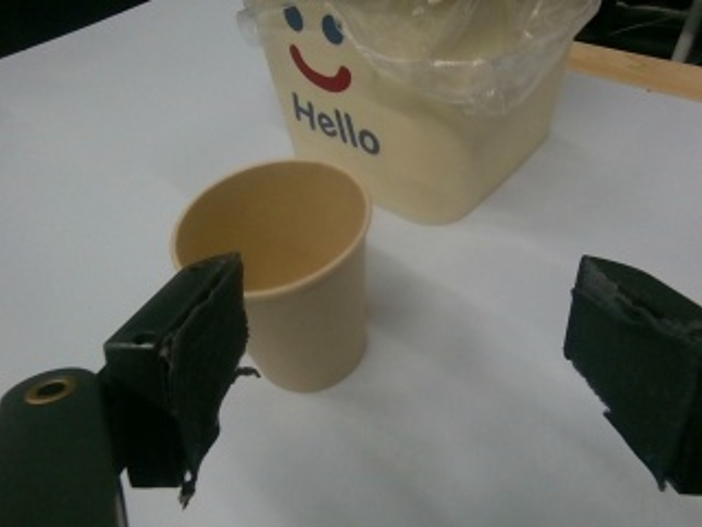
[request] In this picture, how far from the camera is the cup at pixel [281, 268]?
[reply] 22.6 cm
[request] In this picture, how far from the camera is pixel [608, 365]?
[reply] 8.5 cm
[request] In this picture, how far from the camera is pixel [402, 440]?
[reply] 19.6 cm
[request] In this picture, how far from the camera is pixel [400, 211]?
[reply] 28.0 cm
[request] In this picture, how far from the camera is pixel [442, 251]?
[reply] 26.4 cm
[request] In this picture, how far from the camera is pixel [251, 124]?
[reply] 38.1 cm
